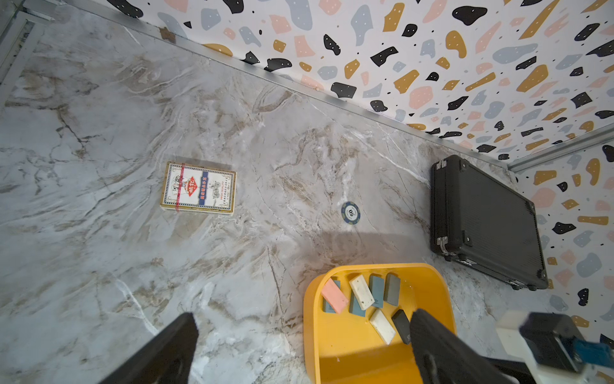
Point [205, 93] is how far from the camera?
34.8 cm
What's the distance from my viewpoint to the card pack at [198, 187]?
28.9 cm
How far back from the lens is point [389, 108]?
51.5 cm
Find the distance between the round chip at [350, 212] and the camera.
39.4 cm
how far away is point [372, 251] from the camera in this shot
39.4 cm
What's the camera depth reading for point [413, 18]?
34.2 cm
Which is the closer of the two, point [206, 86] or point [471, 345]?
Point [206, 86]
